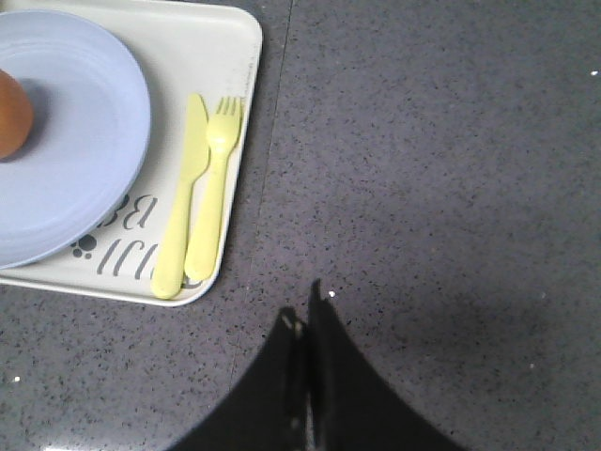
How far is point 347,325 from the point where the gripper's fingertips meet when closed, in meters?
0.227

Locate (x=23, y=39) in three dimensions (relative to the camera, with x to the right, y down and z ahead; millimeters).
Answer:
(-247, -157, 420)

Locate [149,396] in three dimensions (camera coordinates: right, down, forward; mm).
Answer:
(-102, 125, 322)

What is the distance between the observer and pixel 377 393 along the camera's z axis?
7.5cm

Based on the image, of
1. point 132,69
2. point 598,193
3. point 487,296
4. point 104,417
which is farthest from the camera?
point 132,69

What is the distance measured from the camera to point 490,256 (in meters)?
0.349

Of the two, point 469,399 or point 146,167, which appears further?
point 146,167

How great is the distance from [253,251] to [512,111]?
24.4 cm

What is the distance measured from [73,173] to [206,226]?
12.2 cm

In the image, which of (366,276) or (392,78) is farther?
(392,78)

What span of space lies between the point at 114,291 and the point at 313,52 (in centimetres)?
25.9

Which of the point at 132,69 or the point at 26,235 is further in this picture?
the point at 132,69

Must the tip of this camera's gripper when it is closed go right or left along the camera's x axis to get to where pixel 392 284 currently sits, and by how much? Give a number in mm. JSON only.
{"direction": "right", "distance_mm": 68}

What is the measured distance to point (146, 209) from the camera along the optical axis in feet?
1.198

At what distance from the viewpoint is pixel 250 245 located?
0.357m

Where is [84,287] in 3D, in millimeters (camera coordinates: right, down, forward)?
(-157, 54, 343)

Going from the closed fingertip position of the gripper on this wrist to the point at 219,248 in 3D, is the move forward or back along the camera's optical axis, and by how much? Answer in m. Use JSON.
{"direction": "forward", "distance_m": 0.228}

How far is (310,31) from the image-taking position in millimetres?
419

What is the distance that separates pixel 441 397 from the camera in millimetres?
319

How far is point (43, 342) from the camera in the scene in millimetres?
334

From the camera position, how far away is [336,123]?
38.9 cm

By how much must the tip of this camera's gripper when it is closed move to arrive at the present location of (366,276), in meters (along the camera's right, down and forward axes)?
(0.049, 0.015, 0.231)

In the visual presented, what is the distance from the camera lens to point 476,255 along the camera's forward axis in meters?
0.350

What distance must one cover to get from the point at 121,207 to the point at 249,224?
0.334ft

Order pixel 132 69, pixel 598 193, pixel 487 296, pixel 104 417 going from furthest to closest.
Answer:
pixel 132 69 → pixel 598 193 → pixel 487 296 → pixel 104 417

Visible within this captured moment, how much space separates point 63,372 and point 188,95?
23.5cm

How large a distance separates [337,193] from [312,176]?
0.082 ft
